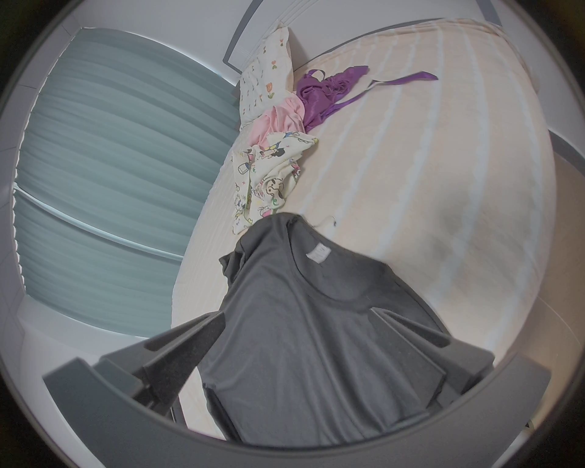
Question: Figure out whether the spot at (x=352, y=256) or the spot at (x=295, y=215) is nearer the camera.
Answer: the spot at (x=352, y=256)

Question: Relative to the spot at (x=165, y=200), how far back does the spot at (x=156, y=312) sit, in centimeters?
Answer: approx. 29 cm

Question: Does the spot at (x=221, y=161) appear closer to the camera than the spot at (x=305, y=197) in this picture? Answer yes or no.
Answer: no

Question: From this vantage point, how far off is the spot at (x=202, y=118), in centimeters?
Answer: approx. 111 cm

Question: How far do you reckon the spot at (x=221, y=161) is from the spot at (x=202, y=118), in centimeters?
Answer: approx. 45 cm

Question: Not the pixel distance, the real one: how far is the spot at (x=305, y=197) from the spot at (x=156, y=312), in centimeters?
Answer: approx. 240 cm

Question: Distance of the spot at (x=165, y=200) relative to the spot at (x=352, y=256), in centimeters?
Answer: approx. 166 cm

